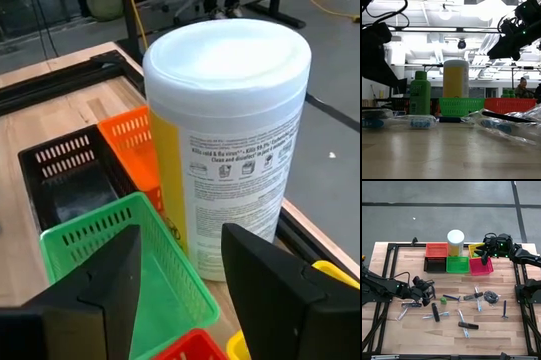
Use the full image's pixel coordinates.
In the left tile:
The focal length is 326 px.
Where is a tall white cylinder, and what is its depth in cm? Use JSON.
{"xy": [230, 130], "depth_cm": 19.0}
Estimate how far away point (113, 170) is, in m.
0.424
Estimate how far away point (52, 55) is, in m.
2.925
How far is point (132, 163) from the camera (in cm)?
46.2
